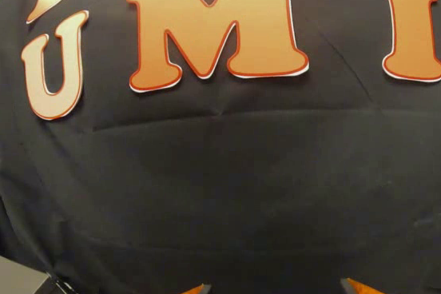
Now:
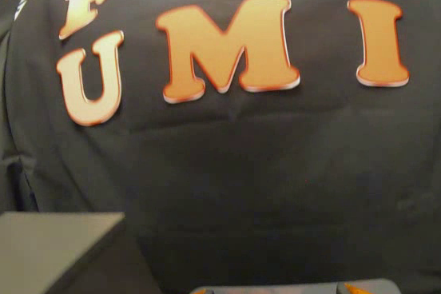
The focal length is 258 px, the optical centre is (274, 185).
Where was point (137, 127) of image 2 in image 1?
[102, 123]
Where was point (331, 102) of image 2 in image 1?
[347, 98]
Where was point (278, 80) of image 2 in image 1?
[279, 66]
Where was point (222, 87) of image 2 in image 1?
[204, 72]
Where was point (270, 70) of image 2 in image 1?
[269, 53]
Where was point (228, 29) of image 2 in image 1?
[216, 0]
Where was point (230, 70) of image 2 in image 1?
[215, 51]
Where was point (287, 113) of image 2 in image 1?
[290, 110]
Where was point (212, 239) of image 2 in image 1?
[193, 257]
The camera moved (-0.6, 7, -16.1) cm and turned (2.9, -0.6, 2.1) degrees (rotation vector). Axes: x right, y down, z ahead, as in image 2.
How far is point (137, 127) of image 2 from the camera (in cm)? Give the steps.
In image 1: (102, 123)
Lens distortion: too large to triangulate
Estimated depth ≈ 68.0 cm
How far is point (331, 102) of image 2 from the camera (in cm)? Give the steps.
In image 1: (347, 98)
Lens distortion: too large to triangulate
Estimated depth ≈ 66.5 cm
